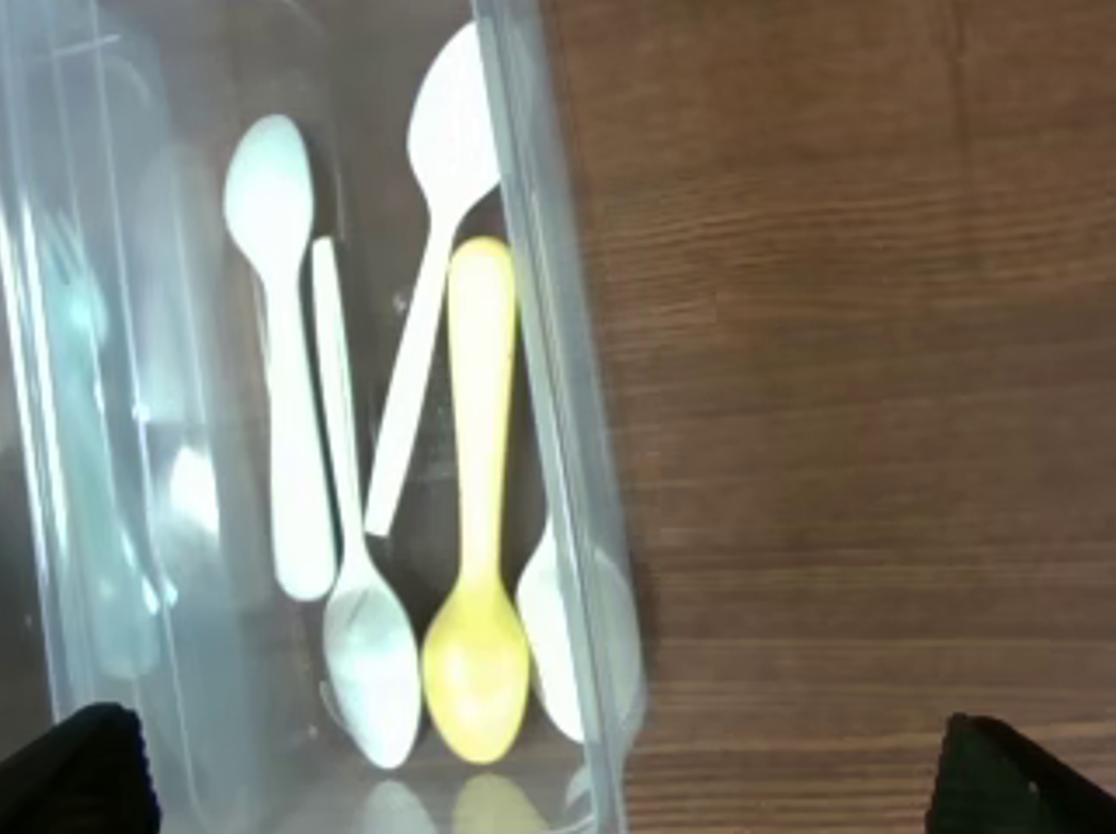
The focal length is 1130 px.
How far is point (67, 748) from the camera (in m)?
0.081
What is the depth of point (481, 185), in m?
0.356
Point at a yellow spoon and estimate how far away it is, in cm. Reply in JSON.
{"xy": [474, 665], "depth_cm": 33.9}
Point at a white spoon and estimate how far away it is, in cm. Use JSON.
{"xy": [265, 182], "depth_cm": 37.6}
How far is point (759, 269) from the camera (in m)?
0.343
